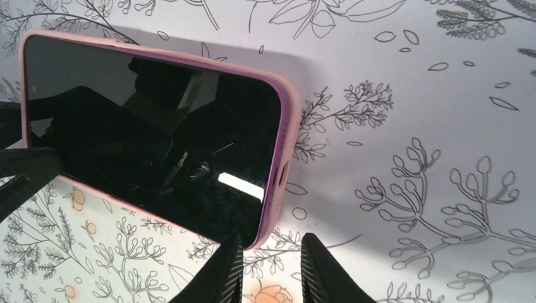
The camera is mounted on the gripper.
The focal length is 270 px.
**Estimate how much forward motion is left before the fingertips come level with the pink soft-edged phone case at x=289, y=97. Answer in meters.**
~0.032 m

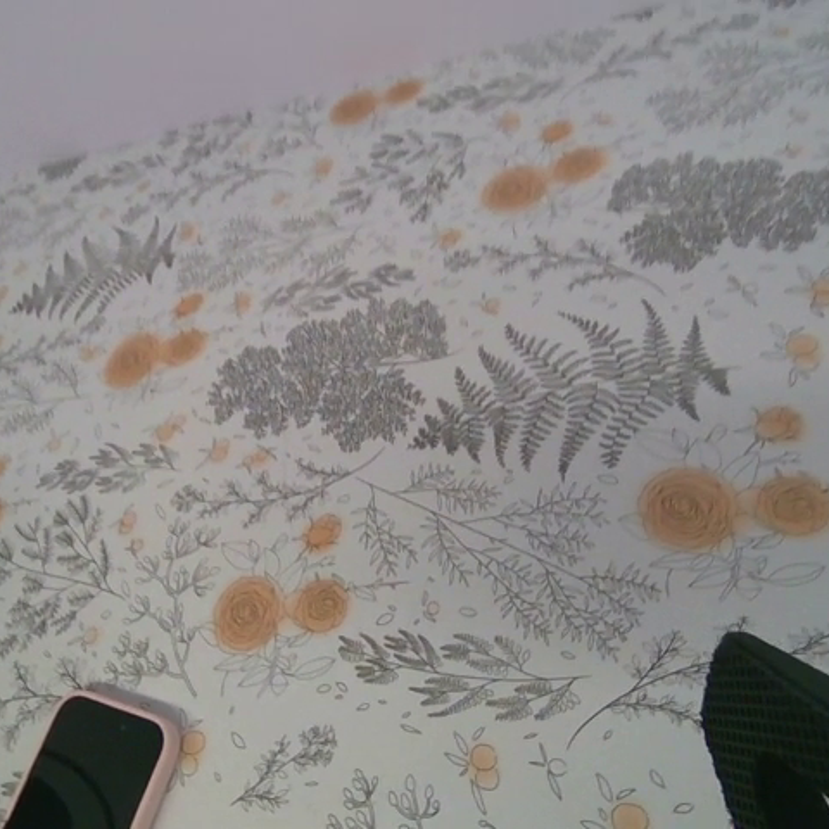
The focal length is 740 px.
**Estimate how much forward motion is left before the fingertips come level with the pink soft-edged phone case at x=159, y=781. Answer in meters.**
~0.163 m

